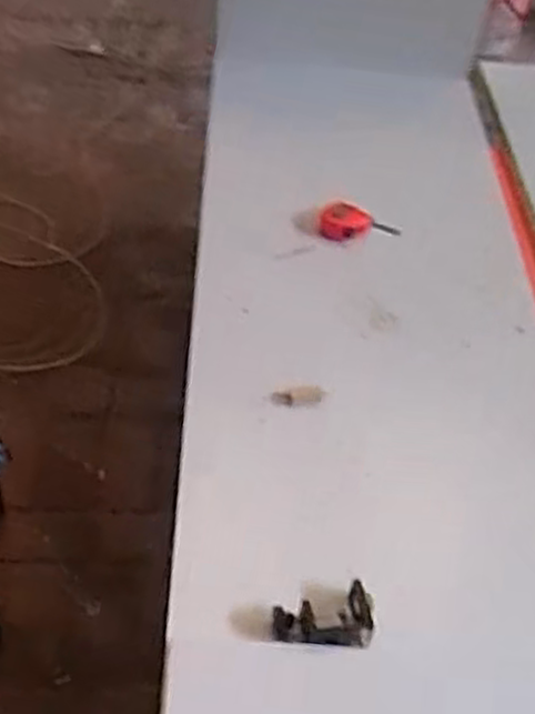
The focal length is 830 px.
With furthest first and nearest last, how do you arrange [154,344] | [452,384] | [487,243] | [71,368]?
[154,344] > [71,368] > [487,243] > [452,384]

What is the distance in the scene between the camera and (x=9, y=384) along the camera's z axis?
1937 millimetres

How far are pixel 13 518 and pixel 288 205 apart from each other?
0.867 m

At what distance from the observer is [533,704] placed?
0.950 meters

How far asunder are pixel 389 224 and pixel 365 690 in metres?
1.006

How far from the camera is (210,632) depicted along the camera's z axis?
99.7 centimetres

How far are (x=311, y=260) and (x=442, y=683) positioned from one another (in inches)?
34.84

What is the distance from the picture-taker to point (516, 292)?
1.606 metres

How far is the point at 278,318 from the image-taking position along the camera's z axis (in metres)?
1.525

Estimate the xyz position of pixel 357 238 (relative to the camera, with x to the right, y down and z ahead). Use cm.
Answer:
(17.8, -22.9, 168.5)

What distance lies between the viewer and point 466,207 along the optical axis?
5.773 ft

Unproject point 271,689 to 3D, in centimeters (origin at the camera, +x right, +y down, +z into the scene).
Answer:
(0.5, 41.0, 98.5)

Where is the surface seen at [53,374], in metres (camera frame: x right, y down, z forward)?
(-0.500, 0.044, 1.946)

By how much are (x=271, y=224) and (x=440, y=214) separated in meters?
0.353

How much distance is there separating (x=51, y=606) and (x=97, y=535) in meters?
0.177

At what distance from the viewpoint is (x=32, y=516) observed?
1740mm

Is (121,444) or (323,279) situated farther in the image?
(121,444)

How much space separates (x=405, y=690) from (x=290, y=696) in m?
0.141

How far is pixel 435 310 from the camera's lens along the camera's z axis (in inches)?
62.91

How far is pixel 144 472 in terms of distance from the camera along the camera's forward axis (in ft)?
5.809

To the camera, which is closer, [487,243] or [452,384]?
[452,384]

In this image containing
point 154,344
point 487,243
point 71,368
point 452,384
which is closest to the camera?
point 452,384

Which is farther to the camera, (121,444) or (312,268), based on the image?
(121,444)
